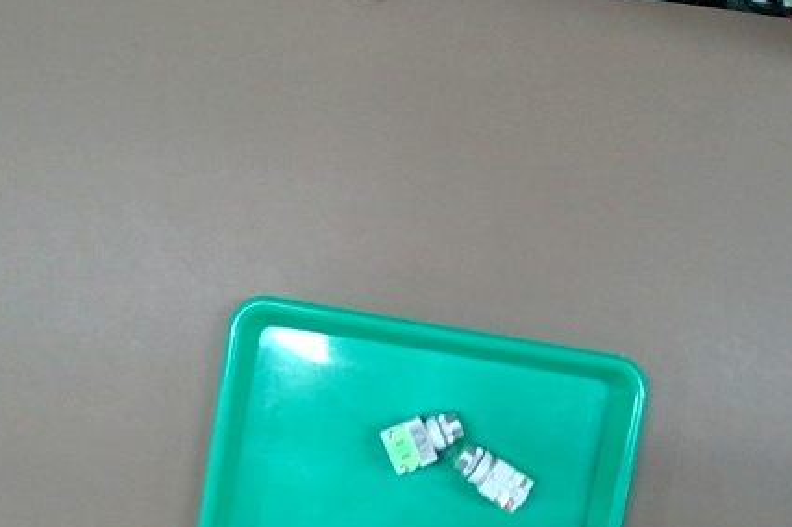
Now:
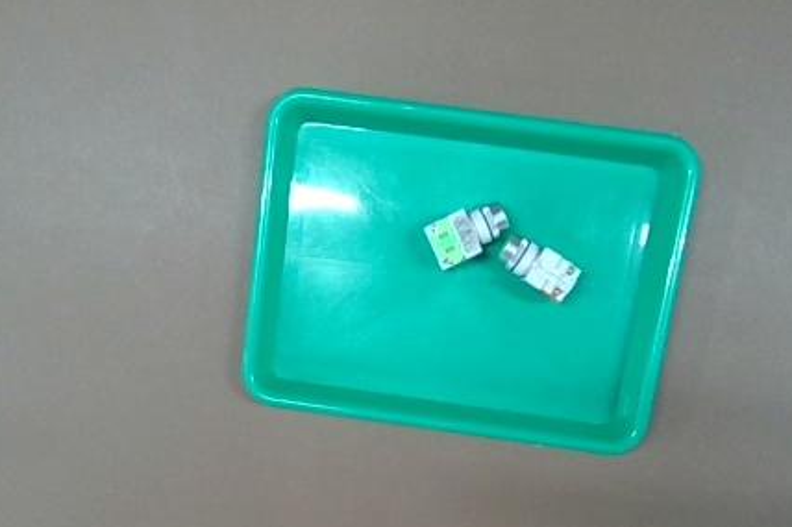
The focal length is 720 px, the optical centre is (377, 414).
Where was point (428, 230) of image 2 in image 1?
[385, 436]
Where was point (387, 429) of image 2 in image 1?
out of view
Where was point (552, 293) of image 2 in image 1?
[506, 504]
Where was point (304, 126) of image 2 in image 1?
[266, 329]
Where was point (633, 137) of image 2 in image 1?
[583, 357]
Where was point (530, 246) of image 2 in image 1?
[485, 456]
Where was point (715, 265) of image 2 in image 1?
[663, 475]
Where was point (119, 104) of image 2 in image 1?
[83, 299]
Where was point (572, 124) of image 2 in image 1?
[525, 343]
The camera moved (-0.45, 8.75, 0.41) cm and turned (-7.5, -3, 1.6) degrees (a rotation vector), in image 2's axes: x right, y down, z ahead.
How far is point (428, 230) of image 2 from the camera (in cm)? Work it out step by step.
Match in image 1: (385, 436)
Lens distortion: small
Corrected for the turn = (385, 436) rotated by (7.5, 3, -1.6) degrees = (422, 341)
Disparity in y = 341 - 230 = 111 px
Pixels from centre = 341 - 414 = -73 px
Depth = (focal length * move down - pixels from centre * move ahead) / disparity = (720 * 8.75 - (-73) * 0.41) / 111 = (6300 - (-29.93)) / 111 = 6329.93 / 111 = 57.0 cm
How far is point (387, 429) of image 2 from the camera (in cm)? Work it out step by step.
Match in image 1: out of view, so can't triangulate
Depth by eye ≈ 62.4 cm
